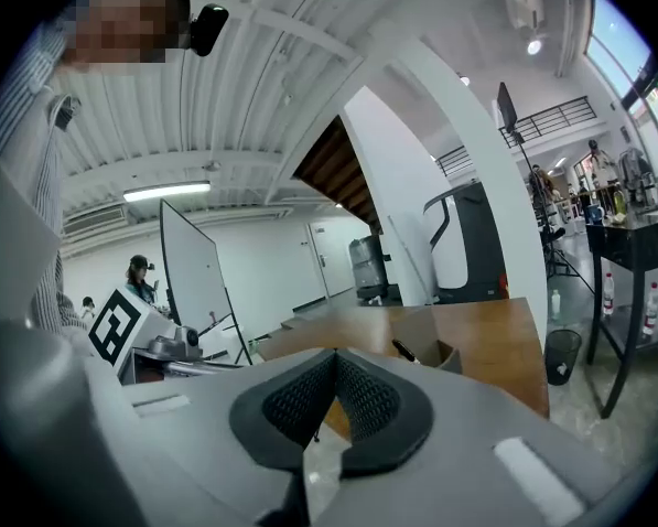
quick check: point (332, 149) or point (412, 237) closer to cam? Answer in a sentence.
It's point (412, 237).
I'd like the distance from the camera to point (289, 304). In feet, please. Answer in a sentence.
It's roughly 10.9 feet from the lens.
From the camera, how far is point (355, 170), in feet? Answer in a sentence.
The depth is 7.3 feet.
